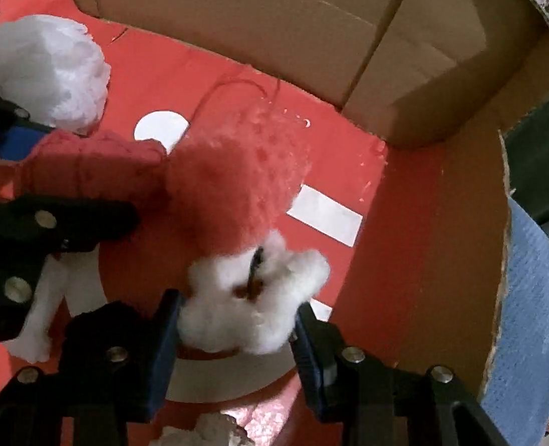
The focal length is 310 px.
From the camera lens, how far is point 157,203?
124 millimetres

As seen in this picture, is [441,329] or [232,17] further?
[232,17]

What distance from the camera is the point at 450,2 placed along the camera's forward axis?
0.097 meters

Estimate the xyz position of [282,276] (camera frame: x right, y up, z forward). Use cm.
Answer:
(0.3, -1.9, 11.0)

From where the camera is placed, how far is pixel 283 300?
102 millimetres

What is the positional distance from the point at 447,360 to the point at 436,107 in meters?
0.133

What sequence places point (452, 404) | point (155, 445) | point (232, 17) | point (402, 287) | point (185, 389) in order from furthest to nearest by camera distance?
point (232, 17), point (402, 287), point (185, 389), point (155, 445), point (452, 404)

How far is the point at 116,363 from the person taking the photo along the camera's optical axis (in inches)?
2.64

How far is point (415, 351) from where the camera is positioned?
10.7cm

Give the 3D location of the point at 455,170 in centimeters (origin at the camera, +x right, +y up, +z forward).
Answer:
(9.9, 2.8, 14.5)

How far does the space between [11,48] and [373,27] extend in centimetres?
17.8

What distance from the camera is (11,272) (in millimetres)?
53

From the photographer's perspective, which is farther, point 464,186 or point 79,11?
point 79,11

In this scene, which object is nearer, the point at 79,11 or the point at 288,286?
the point at 288,286

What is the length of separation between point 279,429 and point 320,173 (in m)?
0.135

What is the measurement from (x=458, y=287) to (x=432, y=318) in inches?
0.65

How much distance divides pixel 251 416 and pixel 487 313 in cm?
10.5

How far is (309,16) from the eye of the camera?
0.139 meters

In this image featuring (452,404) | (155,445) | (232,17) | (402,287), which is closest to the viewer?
(452,404)

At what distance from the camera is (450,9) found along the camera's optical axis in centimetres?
10.0

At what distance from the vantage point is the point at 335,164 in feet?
0.576

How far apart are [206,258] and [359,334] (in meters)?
0.079

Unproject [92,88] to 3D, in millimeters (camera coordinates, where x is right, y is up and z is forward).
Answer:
(-89, 68, 124)
